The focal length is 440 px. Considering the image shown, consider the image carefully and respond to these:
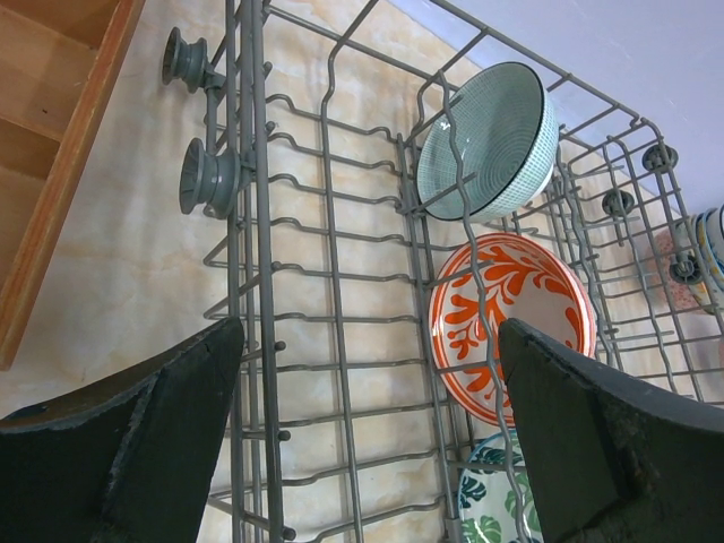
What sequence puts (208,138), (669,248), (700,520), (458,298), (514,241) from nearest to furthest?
(700,520)
(208,138)
(514,241)
(458,298)
(669,248)

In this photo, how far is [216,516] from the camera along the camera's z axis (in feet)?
0.688

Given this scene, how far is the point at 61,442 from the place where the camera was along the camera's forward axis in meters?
0.065

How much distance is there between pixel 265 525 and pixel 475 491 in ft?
0.565

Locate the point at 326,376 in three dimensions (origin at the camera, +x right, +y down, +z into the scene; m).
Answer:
(-0.024, 0.062, 0.264)

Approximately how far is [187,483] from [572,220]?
17.52 inches

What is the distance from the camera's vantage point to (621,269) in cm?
51.4

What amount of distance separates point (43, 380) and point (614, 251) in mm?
544

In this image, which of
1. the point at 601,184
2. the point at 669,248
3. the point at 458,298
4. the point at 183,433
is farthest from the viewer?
the point at 601,184

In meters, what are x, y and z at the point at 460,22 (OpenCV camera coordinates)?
(0.098, -0.262, 0.458)

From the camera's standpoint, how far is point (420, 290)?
1.040 ft

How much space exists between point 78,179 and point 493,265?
0.243 m

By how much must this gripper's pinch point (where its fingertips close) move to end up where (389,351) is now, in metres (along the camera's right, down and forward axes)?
(0.014, 0.034, 0.146)

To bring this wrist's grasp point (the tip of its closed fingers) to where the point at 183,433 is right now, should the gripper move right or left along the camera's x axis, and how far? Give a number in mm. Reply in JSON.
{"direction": "left", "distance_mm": 45}

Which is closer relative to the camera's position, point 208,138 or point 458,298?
point 208,138

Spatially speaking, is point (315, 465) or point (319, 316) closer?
point (315, 465)

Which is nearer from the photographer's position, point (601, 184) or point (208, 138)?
point (208, 138)

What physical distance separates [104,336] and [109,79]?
0.391ft

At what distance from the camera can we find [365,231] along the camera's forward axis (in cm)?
31.3

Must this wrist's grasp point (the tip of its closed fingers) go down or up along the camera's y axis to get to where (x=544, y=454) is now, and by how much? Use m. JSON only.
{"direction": "down", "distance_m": 0.026}

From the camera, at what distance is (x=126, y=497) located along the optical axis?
81mm

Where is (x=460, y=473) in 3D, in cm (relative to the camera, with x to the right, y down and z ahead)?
(6.2, 13.2, 28.9)

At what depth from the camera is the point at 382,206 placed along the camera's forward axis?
329 mm

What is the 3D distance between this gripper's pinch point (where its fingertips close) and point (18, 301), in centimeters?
12.3

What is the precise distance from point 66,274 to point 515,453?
10.42 inches

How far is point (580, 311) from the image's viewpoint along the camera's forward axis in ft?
0.723

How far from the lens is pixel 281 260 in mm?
269
